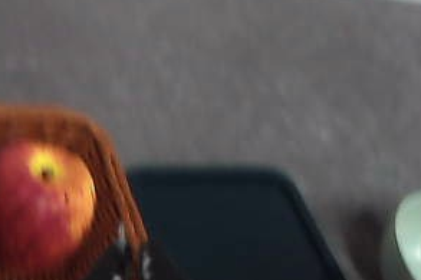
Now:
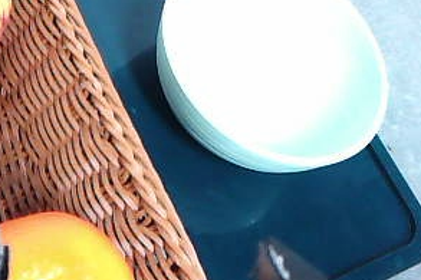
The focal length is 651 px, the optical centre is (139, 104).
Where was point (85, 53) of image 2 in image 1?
hidden
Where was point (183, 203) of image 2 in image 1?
out of view
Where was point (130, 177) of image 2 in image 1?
out of view
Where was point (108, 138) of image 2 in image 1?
out of view
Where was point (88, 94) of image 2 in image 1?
out of view
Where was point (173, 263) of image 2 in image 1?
out of view
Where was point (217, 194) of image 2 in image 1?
out of view
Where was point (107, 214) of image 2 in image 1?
out of view
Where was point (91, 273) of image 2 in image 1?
out of view
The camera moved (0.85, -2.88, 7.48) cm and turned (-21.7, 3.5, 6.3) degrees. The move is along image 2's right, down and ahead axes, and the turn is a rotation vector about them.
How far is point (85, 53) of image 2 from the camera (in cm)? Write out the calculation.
In image 1: hidden, so can't triangulate
Depth by eye ≈ 31.8 cm
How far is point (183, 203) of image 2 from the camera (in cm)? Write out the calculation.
In image 1: out of view, so can't triangulate
Depth by eye ≈ 36.6 cm
